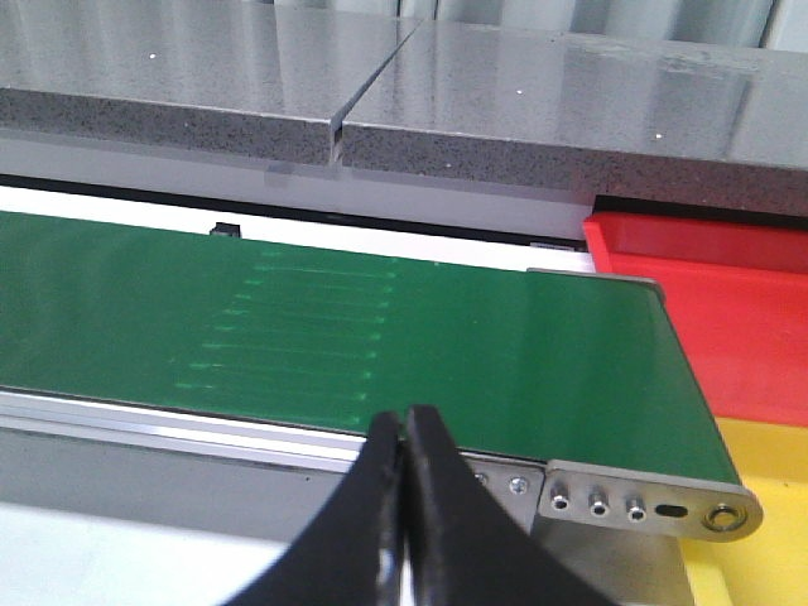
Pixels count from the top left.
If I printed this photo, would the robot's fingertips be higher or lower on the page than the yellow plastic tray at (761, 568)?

Higher

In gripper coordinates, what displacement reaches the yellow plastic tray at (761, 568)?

Right: 0.160 m, down: 0.147 m, forward: 0.124 m

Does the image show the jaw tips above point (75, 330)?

No

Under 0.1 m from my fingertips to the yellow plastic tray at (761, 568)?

No

